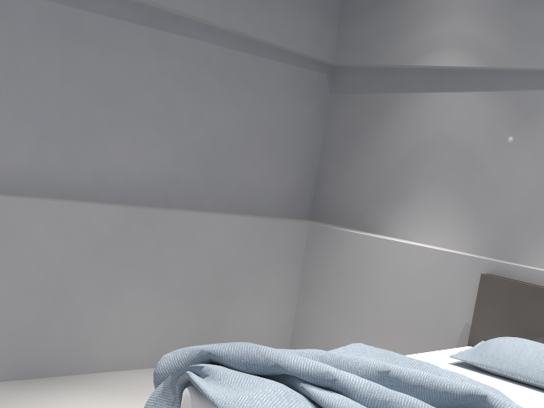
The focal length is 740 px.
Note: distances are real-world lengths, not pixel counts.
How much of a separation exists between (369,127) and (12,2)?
2468mm

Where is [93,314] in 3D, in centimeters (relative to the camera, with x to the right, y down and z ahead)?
(-94, 58, 388)

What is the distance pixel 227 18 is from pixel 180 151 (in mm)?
820

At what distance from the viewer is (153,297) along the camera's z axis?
13.6ft

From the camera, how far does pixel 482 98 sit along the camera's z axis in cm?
445

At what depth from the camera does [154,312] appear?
4.15 meters

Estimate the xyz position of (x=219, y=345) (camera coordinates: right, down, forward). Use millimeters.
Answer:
(-193, 516, 2694)

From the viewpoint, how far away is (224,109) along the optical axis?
4.54 metres

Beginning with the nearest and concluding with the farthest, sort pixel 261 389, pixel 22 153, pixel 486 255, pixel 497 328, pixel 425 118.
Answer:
pixel 261 389, pixel 22 153, pixel 497 328, pixel 486 255, pixel 425 118

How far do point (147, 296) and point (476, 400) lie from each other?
2.12 m

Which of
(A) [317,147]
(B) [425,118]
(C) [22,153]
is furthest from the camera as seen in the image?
(A) [317,147]

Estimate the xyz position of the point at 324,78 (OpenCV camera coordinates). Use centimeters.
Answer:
(37, -88, 518)

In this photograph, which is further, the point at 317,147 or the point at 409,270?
the point at 317,147

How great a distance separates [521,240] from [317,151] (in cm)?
159

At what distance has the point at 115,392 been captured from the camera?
3.69m

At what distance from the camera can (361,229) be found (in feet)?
16.3

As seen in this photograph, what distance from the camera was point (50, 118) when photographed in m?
3.68

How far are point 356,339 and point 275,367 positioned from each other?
2.17 m

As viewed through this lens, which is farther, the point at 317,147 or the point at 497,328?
the point at 317,147

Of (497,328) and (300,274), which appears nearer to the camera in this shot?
(497,328)

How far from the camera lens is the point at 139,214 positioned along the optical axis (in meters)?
3.99

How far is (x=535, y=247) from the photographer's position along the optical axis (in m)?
4.18

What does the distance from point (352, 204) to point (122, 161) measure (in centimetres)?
172
